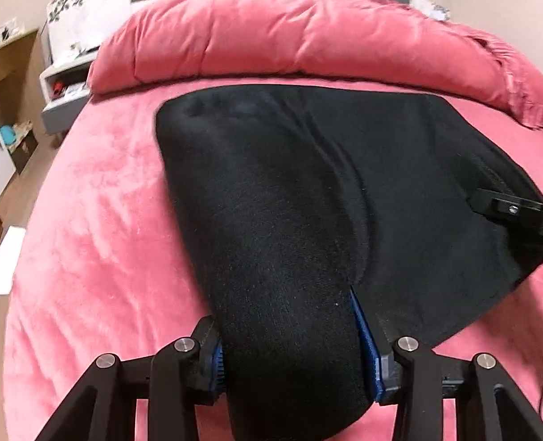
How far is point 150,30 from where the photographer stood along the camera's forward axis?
14.61 inches

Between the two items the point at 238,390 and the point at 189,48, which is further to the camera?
the point at 189,48

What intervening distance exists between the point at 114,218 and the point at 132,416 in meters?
0.225

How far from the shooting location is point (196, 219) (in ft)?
0.402

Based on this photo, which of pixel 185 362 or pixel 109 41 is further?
pixel 109 41

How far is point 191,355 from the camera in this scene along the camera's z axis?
2.87 inches

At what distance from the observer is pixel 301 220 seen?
0.392ft

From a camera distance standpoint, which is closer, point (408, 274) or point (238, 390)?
point (238, 390)

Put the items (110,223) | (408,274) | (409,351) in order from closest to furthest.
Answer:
(409,351)
(408,274)
(110,223)

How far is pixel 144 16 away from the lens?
0.362 meters

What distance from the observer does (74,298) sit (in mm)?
185

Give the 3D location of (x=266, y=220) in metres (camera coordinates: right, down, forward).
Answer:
(-0.002, 0.000, 0.115)

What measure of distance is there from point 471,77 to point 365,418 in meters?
0.805

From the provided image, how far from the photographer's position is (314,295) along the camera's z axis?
97 mm

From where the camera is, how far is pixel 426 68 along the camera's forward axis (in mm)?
499

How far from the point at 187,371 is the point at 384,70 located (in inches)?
24.89

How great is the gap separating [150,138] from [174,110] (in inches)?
7.48

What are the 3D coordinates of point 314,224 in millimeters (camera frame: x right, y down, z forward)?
(19, 2, 121)

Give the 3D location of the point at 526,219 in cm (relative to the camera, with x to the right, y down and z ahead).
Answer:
(18.2, 0.0, 13.3)

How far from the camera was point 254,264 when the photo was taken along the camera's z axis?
103 millimetres

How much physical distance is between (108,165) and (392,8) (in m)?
0.766

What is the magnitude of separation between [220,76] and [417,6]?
6.578ft

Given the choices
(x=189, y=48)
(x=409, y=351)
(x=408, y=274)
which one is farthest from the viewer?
(x=189, y=48)
